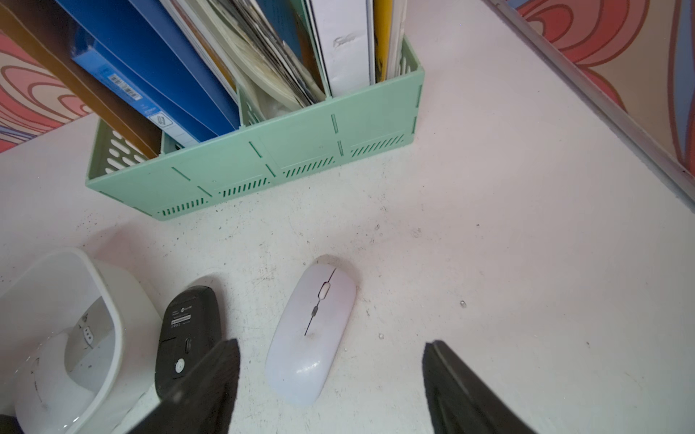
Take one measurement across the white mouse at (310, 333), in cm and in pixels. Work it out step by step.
True span ≈ 5.7 cm
Edges: (279, 322), (339, 344)
Span in pixels = √((339 - 279)² + (344 - 322)²) = 64 px
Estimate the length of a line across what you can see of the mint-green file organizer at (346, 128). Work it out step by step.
True span ≈ 32.7 cm
Edges: (86, 183), (420, 93)
Span in pixels = √((420 - 86)² + (183 - 93)²) = 346 px
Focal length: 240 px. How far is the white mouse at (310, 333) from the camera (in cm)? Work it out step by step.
Depth = focal length · true span / span in pixels = 240 · 5.7 / 64 = 21.4 cm
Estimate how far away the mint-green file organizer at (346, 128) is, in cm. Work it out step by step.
Depth = focal length · true span / span in pixels = 240 · 32.7 / 346 = 22.7 cm
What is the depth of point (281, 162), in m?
0.265
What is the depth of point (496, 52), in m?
0.310
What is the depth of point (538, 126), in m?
0.266
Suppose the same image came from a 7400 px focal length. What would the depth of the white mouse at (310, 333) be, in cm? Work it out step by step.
Depth = focal length · true span / span in pixels = 7400 · 5.7 / 64 = 659.1 cm
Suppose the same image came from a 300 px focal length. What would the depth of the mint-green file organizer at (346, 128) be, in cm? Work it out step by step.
Depth = focal length · true span / span in pixels = 300 · 32.7 / 346 = 28.4 cm
